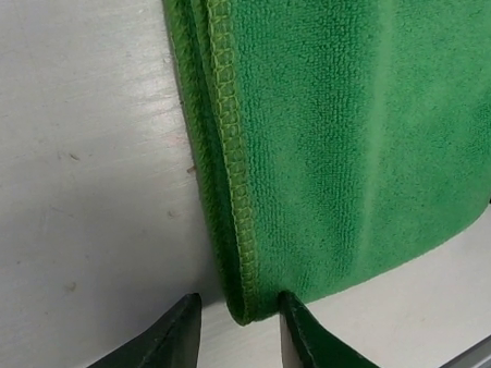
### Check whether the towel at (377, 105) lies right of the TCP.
yes

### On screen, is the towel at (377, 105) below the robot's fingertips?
No.

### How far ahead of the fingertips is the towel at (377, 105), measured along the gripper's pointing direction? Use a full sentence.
The axial distance from the jaws to the towel at (377, 105) is 3.5cm.

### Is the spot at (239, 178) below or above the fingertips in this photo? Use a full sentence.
In the photo, the spot at (239, 178) is above the fingertips.

